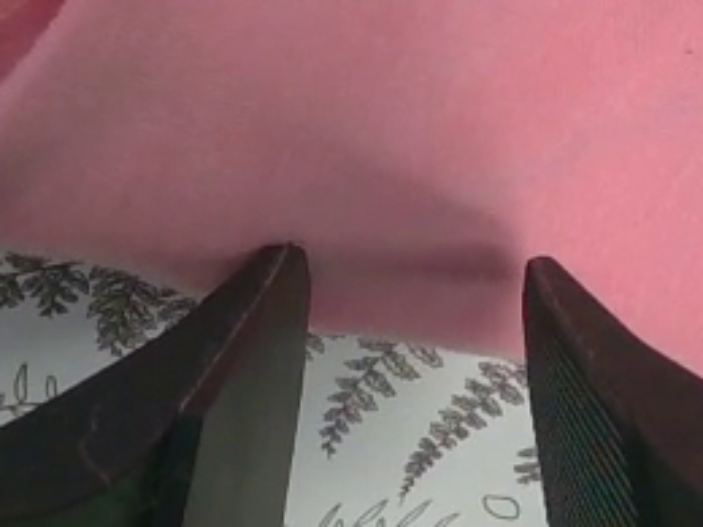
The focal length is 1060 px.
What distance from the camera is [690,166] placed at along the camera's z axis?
0.157 metres

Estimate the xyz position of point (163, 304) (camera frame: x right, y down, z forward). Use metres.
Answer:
(-0.026, 0.005, 0.151)

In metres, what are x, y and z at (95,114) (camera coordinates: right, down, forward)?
(-0.031, -0.018, 0.130)

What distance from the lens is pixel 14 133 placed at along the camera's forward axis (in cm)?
12.9

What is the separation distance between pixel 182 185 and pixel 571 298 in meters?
0.052

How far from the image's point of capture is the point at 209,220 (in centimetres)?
14.3

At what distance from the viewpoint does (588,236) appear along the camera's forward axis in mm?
160

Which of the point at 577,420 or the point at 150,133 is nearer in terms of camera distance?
the point at 577,420

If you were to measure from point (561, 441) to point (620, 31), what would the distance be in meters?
0.061

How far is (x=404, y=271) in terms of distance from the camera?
155mm

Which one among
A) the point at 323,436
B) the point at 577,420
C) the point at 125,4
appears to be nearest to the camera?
the point at 577,420

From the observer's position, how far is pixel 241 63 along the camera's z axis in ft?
0.432

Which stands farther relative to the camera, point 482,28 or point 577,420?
point 482,28

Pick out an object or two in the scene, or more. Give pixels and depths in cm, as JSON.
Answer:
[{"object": "pink hem", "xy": [379, 201], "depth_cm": 14.8}]

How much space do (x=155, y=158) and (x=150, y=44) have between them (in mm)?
16

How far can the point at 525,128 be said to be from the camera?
14.7cm

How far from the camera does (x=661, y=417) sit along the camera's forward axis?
88mm

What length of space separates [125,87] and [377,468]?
0.081 m
